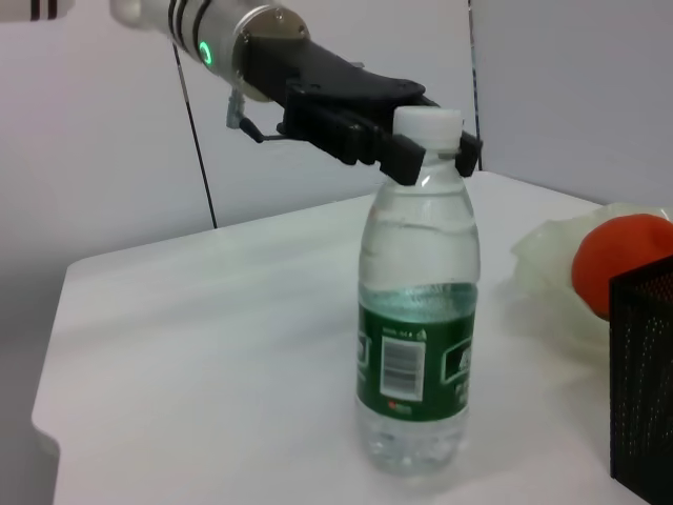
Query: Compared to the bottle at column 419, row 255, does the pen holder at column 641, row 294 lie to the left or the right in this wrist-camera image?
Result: Right
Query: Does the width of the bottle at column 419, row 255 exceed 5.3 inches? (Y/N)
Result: N
